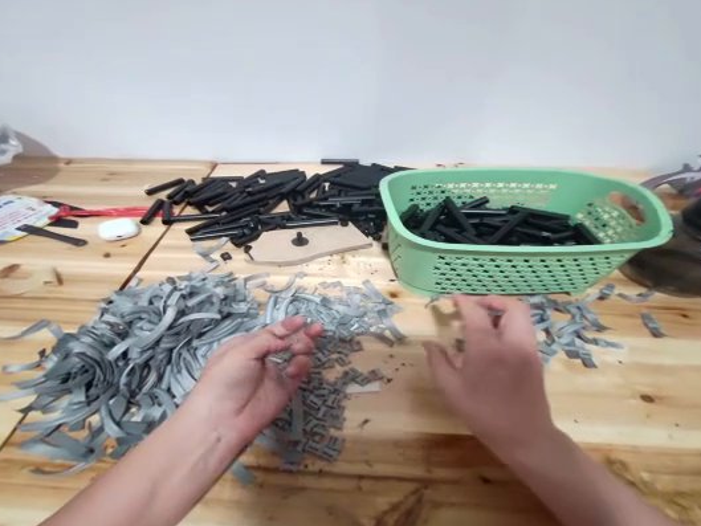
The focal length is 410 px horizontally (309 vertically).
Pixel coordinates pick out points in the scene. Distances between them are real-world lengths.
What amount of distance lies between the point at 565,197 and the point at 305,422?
1.509 ft

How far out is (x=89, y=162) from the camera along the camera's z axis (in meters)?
0.76

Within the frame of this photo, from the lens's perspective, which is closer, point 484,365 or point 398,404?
point 484,365

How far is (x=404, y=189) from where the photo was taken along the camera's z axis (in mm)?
529

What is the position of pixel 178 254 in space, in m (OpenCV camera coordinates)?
(-0.228, -0.015, 0.528)

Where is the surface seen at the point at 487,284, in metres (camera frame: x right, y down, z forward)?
(0.144, 0.030, 0.451)

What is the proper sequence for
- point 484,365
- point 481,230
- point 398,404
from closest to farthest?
point 484,365, point 398,404, point 481,230

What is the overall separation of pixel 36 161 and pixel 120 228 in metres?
0.38

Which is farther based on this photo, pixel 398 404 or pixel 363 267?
pixel 363 267

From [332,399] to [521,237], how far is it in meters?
0.32

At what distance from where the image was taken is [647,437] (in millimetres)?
355

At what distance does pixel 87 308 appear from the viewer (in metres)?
0.44

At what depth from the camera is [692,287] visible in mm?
494

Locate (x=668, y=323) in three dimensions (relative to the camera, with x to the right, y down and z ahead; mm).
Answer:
(338, 85, 467)

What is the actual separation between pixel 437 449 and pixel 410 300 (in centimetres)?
19.9

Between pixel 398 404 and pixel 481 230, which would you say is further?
pixel 481 230

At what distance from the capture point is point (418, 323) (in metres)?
0.45

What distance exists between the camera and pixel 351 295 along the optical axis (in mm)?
470

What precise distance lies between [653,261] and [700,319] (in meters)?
0.09

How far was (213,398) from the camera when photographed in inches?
10.52

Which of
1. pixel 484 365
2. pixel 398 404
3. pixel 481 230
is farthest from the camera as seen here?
pixel 481 230

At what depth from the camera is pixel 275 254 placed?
527 millimetres

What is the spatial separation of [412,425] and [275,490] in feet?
0.41
